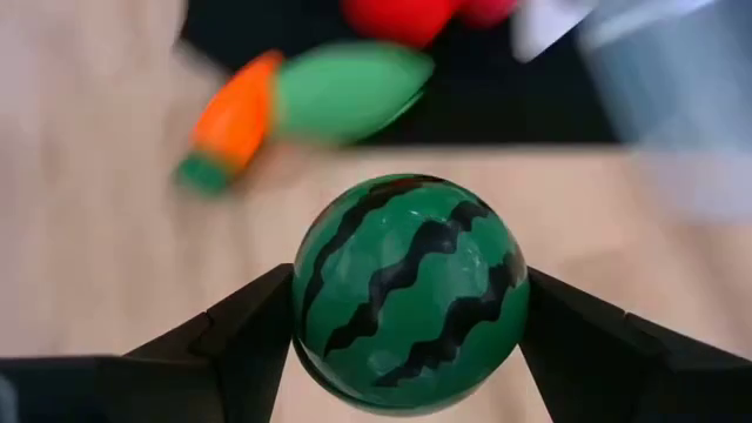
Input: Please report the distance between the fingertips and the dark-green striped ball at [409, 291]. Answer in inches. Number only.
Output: 1.2
